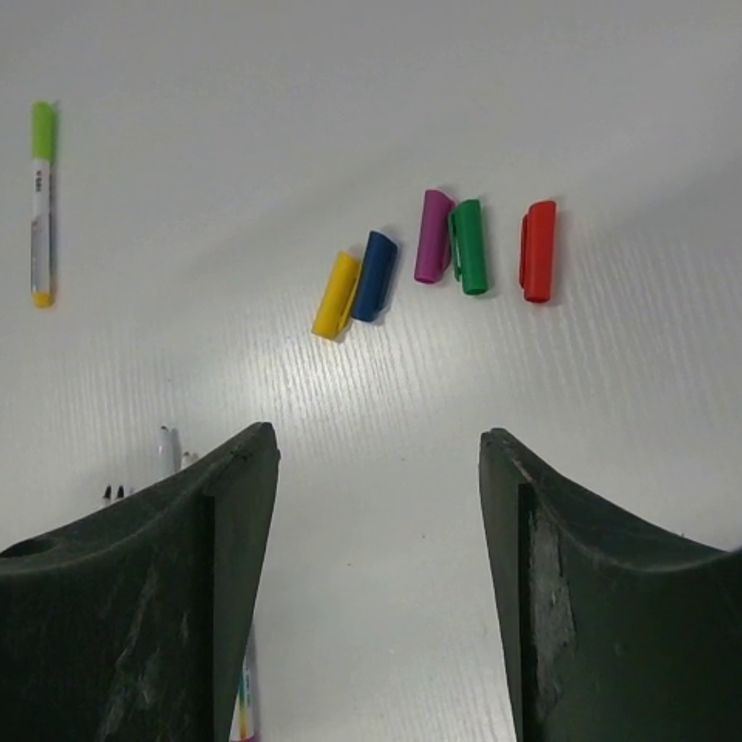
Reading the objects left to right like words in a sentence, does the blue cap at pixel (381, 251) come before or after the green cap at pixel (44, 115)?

After

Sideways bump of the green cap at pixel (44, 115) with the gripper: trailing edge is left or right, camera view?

Right

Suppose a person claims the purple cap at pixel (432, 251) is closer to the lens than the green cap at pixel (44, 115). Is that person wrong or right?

Right

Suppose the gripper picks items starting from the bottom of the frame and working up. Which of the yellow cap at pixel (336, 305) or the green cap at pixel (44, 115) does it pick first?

The yellow cap

